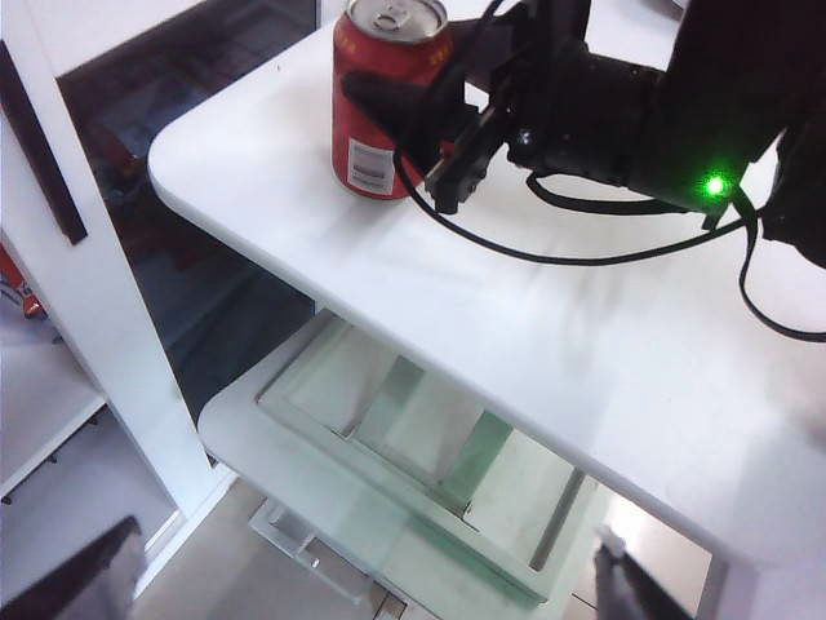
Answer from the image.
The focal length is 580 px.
What is the separation between the fingertips and the red can located at (x=396, y=39) in meters? No need to be exact. 0.26
